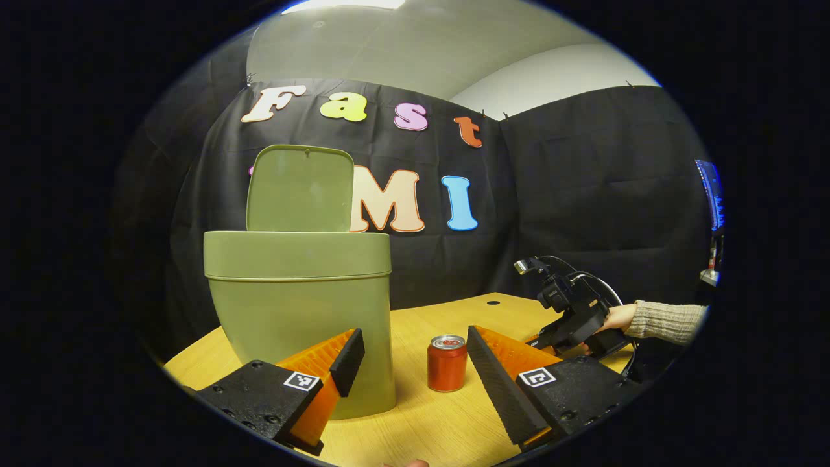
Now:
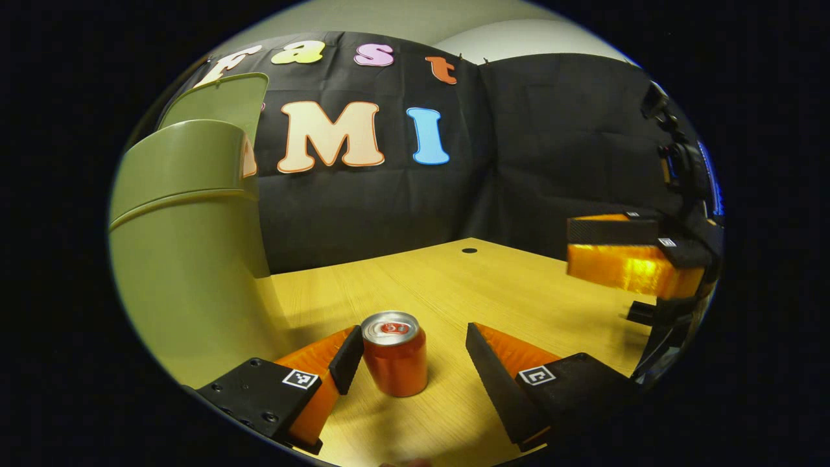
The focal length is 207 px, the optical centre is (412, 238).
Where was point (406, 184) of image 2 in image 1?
[442, 248]
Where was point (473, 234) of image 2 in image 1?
[497, 289]
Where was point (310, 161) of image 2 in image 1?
[364, 224]
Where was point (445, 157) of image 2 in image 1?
[473, 223]
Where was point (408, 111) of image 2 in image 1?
[443, 180]
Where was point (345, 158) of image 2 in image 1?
[393, 224]
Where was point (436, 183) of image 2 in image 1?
[466, 246]
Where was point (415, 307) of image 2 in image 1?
hidden
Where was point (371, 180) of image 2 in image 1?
[414, 244]
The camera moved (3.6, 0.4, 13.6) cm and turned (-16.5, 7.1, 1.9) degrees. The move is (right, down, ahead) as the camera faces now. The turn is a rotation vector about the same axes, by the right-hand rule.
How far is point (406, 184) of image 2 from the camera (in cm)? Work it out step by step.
Match in image 1: (442, 248)
Lens distortion: too large to triangulate
Depth by eye ≈ 70.6 cm
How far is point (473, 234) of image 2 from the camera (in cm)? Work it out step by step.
Match in image 1: (497, 289)
Lens distortion: too large to triangulate
Depth by eye ≈ 91.0 cm
